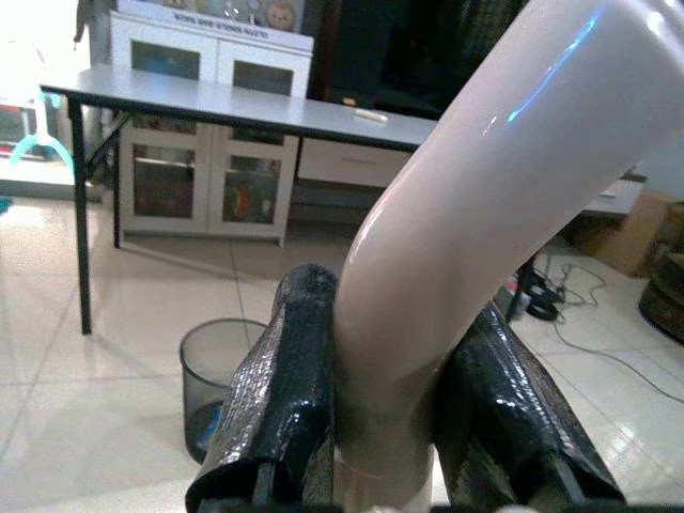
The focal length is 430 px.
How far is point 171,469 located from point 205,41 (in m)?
1.251

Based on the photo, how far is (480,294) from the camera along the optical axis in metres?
0.061

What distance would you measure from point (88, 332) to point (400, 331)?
1273 millimetres

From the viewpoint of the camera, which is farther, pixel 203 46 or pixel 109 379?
pixel 203 46

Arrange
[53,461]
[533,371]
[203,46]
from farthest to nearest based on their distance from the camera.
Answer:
[203,46]
[53,461]
[533,371]

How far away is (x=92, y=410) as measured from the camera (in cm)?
92.0

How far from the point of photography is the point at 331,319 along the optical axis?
7.2 cm

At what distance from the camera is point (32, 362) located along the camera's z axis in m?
1.006

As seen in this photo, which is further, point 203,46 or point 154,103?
point 203,46

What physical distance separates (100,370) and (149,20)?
1.052 metres

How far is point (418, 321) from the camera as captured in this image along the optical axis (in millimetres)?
61

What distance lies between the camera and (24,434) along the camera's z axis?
854 mm

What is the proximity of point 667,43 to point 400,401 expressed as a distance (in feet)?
0.241

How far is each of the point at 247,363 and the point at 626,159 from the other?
76 mm

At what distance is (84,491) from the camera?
30.89 inches

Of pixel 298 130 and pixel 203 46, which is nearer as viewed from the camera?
pixel 298 130

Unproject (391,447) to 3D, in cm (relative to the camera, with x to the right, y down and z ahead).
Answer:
(0.9, 3.3, 7.3)

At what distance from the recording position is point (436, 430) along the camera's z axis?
7.3 cm

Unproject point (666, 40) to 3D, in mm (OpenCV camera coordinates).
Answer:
(54, -35, 72)

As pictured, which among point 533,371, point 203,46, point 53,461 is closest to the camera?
point 533,371

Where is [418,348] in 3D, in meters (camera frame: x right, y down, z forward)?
(0.011, 0.014, 0.063)

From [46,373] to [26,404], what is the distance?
0.090 meters

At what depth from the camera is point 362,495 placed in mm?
80
